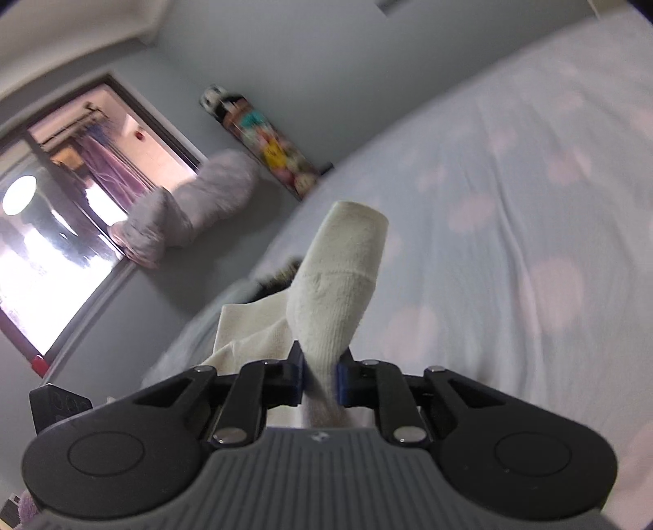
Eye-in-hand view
Which of these is closer to the viewer: the point at (103, 250) or the point at (452, 104)?
[A] the point at (452, 104) [B] the point at (103, 250)

A

Find the distance between the point at (155, 149) and the camera.
[A] 1.05 metres [B] 0.25 metres [C] 0.51 metres [D] 2.16 metres

D

Which one is farther, camera-wise: the point at (429, 122) or the point at (509, 47)?
[A] the point at (429, 122) [B] the point at (509, 47)

B

does the point at (140, 350) exceed 0.69 metres in distance from the camera
[A] Yes [B] No

A

How far off is the point at (134, 356) from whoever took this picture?
[A] 0.37 metres [B] 2.53 metres [C] 1.33 metres [D] 0.70 metres

C

